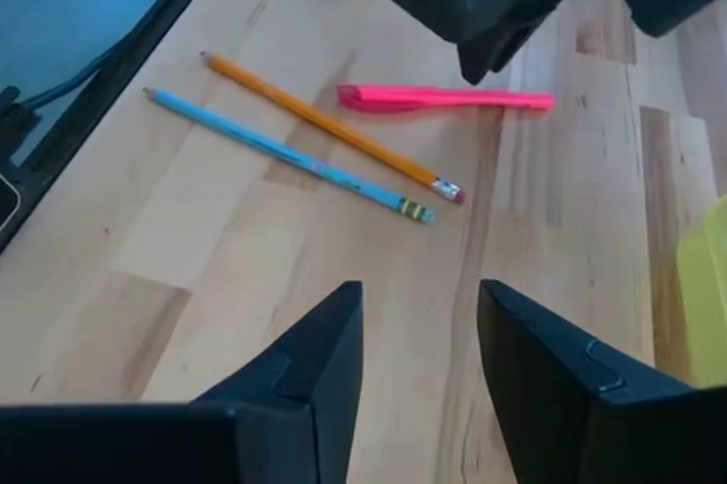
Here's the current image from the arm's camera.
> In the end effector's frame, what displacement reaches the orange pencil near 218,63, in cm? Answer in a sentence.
You'd move 11.0 centimetres to the left, 3.8 centimetres up and 22.4 centimetres forward.
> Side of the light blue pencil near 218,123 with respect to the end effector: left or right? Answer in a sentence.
For alignment with the light blue pencil near 218,123, the direction of travel is left.
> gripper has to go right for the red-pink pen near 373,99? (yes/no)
no
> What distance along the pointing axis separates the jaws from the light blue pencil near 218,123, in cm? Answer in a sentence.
The forward distance from the fingertips along the gripper's axis to the light blue pencil near 218,123 is 18.4 centimetres.
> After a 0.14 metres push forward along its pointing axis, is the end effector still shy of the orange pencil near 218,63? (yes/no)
yes
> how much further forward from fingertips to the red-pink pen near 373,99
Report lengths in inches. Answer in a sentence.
The forward distance from the fingertips along the gripper's axis to the red-pink pen near 373,99 is 8.0 inches.
